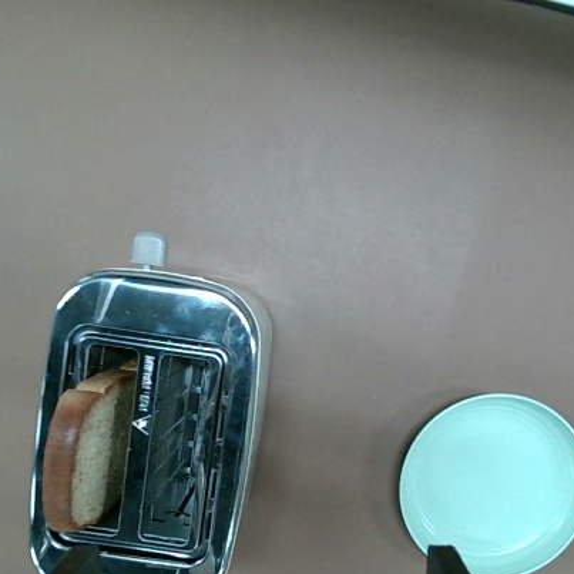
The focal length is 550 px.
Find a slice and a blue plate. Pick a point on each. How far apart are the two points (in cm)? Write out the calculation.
Slice: pixel (86, 449), depth ≈ 36.3 cm
Blue plate: pixel (497, 469), depth ≈ 57.9 cm
Offset in the image plane ≈ 35.4 cm
Depth offset = 57.9 − 36.3 = 21.6 cm
Total distance = √(offset in the image plane² + depth offset²) = √(35.4² + 21.6²) = 41.5 cm
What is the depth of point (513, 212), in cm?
56.2
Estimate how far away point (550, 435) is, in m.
0.572
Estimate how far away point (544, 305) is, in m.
0.570
